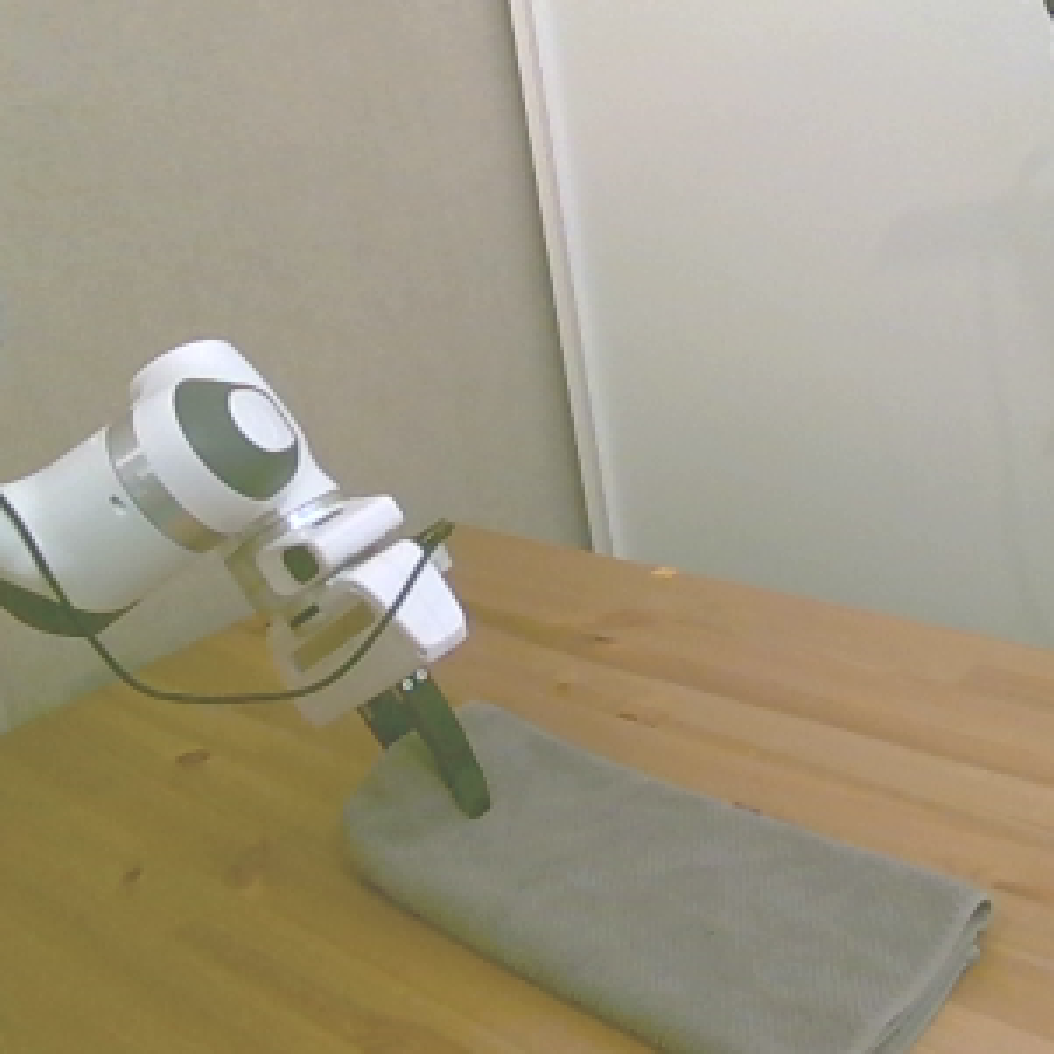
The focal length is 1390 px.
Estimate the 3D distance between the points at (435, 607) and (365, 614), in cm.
5.1
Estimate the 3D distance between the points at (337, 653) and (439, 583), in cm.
10.3
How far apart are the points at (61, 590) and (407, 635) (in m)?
0.195
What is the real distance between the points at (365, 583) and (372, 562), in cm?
1.6
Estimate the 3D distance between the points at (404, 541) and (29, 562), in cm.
20.9
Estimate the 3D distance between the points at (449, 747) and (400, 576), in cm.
12.2
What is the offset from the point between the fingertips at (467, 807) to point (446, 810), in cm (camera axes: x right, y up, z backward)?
-1.5, -0.6, -1.1
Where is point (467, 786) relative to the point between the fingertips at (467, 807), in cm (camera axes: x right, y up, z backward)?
0.3, 2.1, 2.5
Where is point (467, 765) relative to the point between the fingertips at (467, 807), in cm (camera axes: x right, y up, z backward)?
0.3, 3.3, 2.2
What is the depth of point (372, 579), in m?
0.819
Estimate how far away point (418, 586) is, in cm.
82.8
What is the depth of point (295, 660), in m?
0.938
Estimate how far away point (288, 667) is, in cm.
94.3
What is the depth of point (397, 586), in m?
0.822
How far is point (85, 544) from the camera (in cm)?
77.7
